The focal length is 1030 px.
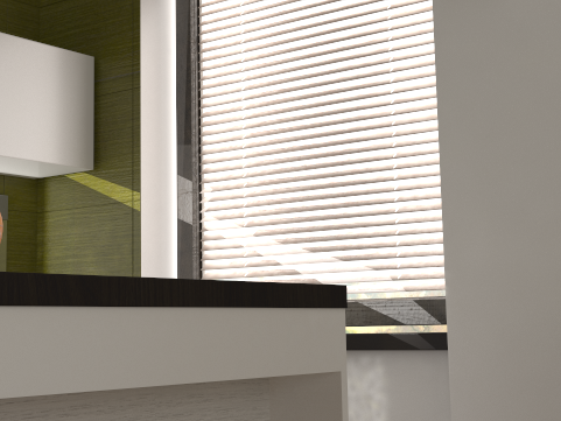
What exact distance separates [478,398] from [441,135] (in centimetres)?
71

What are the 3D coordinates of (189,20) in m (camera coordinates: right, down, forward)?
(-0.34, -0.71, 3.83)

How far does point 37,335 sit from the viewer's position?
1.67 metres

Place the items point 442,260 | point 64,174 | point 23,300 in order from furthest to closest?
1. point 64,174
2. point 442,260
3. point 23,300

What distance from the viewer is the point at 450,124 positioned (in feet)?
9.36

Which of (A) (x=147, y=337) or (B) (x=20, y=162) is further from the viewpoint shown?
(B) (x=20, y=162)

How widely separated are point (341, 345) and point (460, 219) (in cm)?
63

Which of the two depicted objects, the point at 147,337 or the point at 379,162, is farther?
the point at 379,162

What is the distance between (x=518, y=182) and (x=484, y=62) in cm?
35

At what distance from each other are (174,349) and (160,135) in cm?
197

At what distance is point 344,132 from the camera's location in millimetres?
3414

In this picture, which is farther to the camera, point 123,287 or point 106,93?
point 106,93

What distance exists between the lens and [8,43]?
3.54m

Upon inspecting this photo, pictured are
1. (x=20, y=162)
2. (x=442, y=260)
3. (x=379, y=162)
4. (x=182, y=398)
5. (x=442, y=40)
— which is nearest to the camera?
(x=182, y=398)

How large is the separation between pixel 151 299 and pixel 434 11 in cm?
143

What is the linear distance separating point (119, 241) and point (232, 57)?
29.3ft

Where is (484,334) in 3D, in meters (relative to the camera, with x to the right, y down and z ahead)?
(0.54, 0.32, 2.75)

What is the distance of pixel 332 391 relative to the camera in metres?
2.37

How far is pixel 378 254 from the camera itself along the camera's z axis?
3.31 metres

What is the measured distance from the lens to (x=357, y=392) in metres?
3.10

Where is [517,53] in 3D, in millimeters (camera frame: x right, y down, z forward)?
(629, -419, 2750)

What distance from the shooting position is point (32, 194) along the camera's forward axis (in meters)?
4.00

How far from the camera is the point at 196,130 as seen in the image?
379 cm
